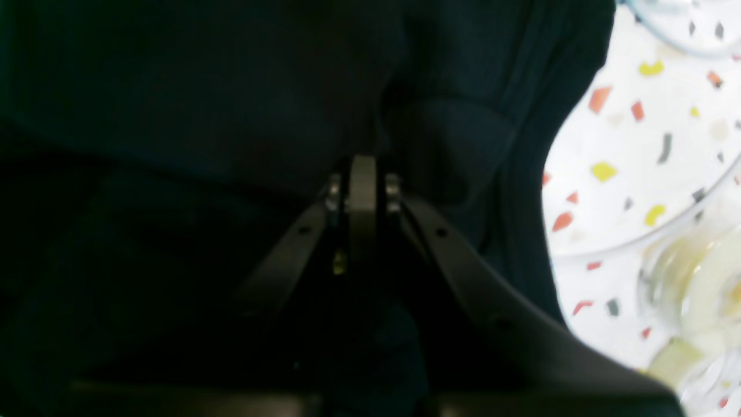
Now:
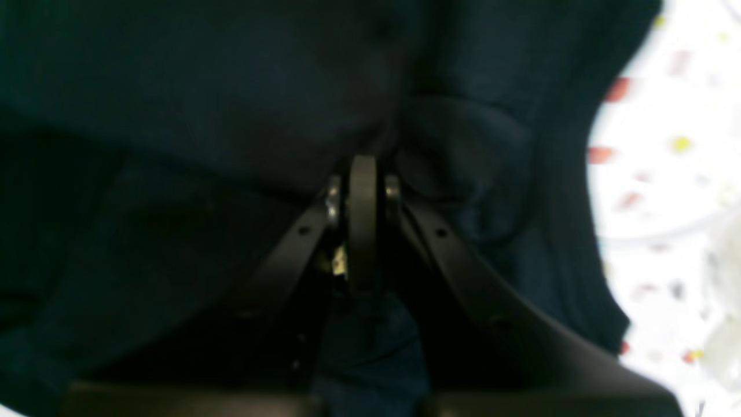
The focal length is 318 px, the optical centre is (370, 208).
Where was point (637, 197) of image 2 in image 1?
[573, 218]
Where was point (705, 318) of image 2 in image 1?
[645, 338]
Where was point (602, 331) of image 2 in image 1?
hidden
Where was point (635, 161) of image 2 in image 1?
[569, 184]
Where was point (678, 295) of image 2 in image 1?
[616, 313]
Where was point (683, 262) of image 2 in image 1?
[619, 280]
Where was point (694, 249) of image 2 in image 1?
[628, 269]
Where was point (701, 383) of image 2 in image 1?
hidden
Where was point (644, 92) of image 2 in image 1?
[574, 122]
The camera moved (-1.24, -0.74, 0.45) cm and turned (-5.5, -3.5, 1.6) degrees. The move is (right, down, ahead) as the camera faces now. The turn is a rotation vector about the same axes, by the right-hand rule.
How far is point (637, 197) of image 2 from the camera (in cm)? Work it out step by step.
In image 1: (573, 218)
Lens distortion: small
Without the rotation = (573, 218) rotated by (5.5, 3.5, -1.6) degrees = (602, 181)
Disparity in x = 602 - 637 = -35 px
Pixels from centre = 602 - 370 = 232 px
Depth = (focal length * move right - pixels from centre * move ahead) / disparity = (318 * (-1.24) - 232 * 0.45) / (-35) = (-394.32 - 104.4) / (-35) = -498.72 / (-35) = 14.2 cm
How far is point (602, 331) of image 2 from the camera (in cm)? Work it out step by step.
In image 1: hidden, so can't triangulate
Depth by eye ≈ 14.2 cm
